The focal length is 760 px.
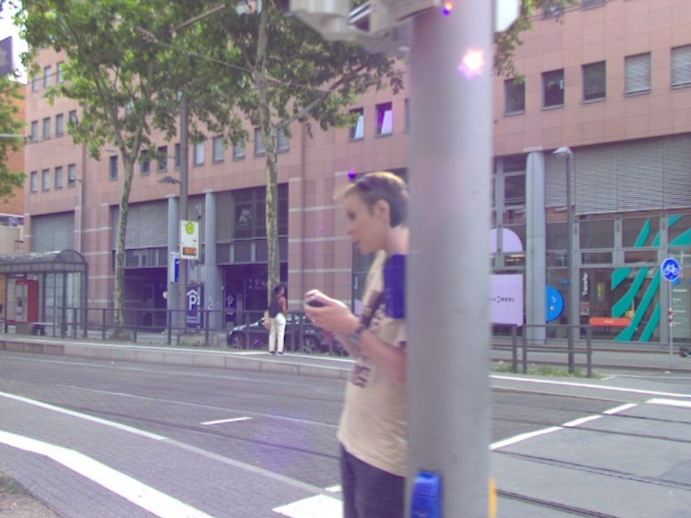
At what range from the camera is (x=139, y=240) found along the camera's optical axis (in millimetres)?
40737

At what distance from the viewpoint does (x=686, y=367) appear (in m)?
21.5

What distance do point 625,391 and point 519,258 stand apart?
17916mm

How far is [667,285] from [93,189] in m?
31.1

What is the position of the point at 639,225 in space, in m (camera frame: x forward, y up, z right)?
(26.01, 1.07, 9.58)

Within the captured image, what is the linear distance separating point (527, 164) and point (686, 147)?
199 inches

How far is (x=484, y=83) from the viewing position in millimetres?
2138

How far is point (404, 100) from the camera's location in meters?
2.27

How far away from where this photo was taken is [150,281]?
44395 mm

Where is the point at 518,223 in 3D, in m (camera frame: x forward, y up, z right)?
(28.62, 1.23, 6.26)

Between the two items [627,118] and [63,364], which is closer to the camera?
[63,364]

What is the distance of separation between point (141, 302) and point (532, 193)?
25.0 m

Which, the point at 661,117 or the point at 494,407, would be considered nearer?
the point at 494,407

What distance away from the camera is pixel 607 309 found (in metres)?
31.9

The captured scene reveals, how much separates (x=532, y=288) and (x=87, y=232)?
88.3 feet

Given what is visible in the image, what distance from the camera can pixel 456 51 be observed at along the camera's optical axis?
7.07 feet

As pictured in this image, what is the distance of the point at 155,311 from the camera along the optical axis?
4327 cm

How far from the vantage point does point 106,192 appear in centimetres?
4220

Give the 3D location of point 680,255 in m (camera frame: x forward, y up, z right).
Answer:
(25.63, 0.07, 10.74)

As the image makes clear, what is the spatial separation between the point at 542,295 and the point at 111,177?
25690 mm

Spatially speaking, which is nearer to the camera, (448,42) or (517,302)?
(448,42)

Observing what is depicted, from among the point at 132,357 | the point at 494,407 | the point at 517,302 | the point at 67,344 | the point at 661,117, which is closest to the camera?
the point at 494,407

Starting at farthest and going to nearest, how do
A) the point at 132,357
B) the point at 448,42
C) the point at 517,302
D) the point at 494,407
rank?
1. the point at 517,302
2. the point at 132,357
3. the point at 494,407
4. the point at 448,42
